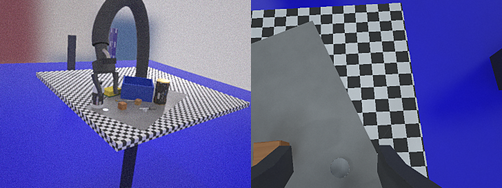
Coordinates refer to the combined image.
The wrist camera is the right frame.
- Who's farther from the camera here, point (309, 89) or the coin at pixel (340, 167)? Return JSON.
- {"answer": "point (309, 89)"}
- Who's farther from the camera here, point (440, 154) or point (407, 117)? Return JSON.
- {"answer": "point (440, 154)"}
- Who's farther from the camera here, point (289, 6) or point (358, 174)? Return JSON.
- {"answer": "point (289, 6)"}
- Who's farther from the camera here, point (473, 7) or point (275, 26)? Return JSON.
- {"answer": "point (473, 7)"}
- For the log: distance between point (440, 154) and the coin at pixel (340, 167) (millimetres)? A rough figure will do. Return JSON.
- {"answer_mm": 1027}
- How long would a straight line from point (275, 26) to point (473, 7) be (millimetres)? A rough figure will do. Return JSON.
- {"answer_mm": 1669}
- Any idea how far point (407, 117) is from point (358, 174) (millimetres)? A rough figure will do. Return JSON.
- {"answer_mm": 95}
